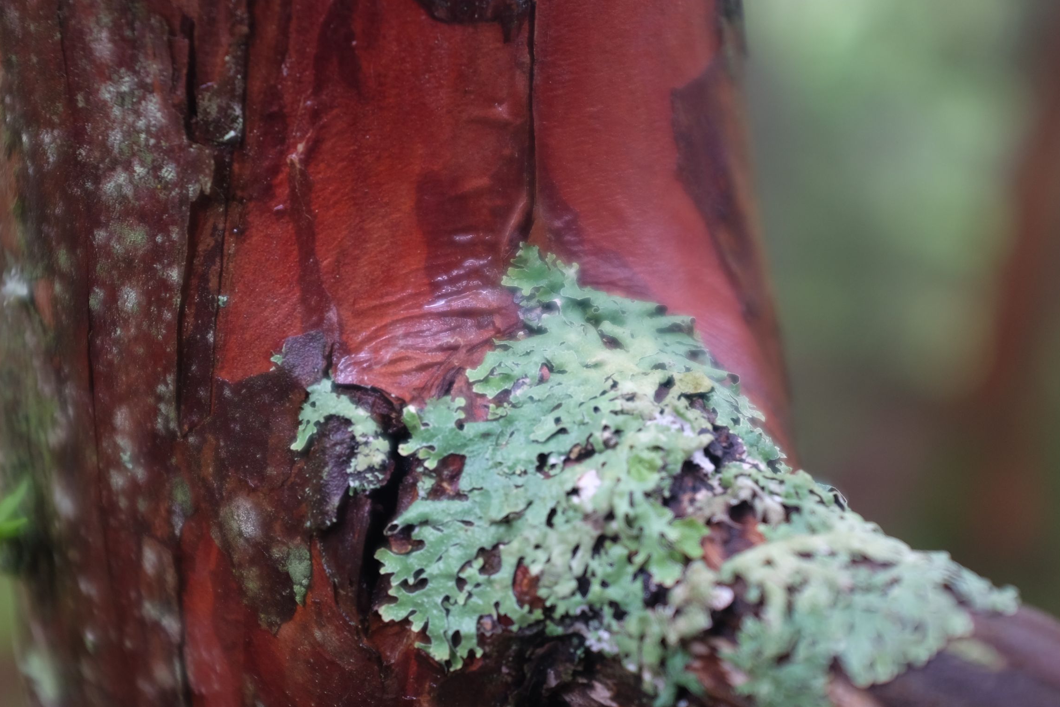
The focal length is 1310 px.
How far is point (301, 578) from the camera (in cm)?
16.7
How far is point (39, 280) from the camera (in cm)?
18.2
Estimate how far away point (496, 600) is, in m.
0.159
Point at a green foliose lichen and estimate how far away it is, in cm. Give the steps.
Position in the image: (644, 515)
Opposite edges: (314, 386), (941, 644)
Apparent size = √((941 - 314)² + (644 - 386)²) = 678 px
Real size ≈ 8.1 cm
Distance = focal length · real size / apparent size = 1310 · 8.1 / 678 = 15.7 cm
